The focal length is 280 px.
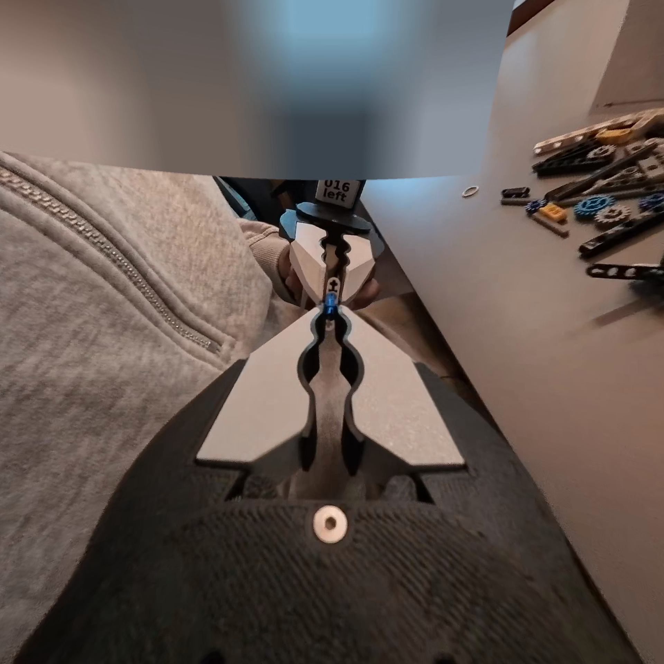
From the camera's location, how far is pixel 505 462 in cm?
6.4

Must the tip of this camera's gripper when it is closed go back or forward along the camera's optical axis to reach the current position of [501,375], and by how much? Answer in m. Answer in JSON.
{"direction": "forward", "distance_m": 0.023}

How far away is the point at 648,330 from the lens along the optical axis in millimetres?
147

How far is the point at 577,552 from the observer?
115mm

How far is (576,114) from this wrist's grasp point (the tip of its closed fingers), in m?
0.365

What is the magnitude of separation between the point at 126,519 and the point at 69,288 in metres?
0.130

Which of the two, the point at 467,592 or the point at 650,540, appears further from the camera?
the point at 650,540

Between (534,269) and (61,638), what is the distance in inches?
10.66

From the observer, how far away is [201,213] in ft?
0.738

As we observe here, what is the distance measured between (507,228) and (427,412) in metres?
0.246

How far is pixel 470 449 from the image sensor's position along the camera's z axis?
67mm

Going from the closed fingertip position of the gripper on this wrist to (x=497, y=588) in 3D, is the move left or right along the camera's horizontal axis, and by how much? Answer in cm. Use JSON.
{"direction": "right", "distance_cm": 2.5}

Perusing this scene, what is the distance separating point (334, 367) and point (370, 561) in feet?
0.612

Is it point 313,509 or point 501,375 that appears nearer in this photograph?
point 313,509

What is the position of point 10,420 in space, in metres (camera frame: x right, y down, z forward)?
(-0.129, 0.035, 0.111)

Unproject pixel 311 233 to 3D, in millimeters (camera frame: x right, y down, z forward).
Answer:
(-16, -77, 218)

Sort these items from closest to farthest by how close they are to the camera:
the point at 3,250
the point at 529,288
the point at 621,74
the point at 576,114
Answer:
the point at 3,250 < the point at 529,288 < the point at 621,74 < the point at 576,114

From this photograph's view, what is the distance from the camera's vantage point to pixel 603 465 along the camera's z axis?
0.126m

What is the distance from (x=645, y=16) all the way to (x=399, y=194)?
24.9 centimetres

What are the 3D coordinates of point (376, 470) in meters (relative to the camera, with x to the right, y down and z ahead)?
(0.011, 0.035, 0.071)

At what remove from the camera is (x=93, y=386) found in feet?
0.447

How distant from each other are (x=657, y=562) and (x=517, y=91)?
1.791ft

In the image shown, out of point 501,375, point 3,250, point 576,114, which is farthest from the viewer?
point 576,114

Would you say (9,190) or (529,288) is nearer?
(9,190)

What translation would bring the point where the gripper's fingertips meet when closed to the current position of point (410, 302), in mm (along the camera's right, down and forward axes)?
(93, -21, 179)

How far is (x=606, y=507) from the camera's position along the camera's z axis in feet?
0.388

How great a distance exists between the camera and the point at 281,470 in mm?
69
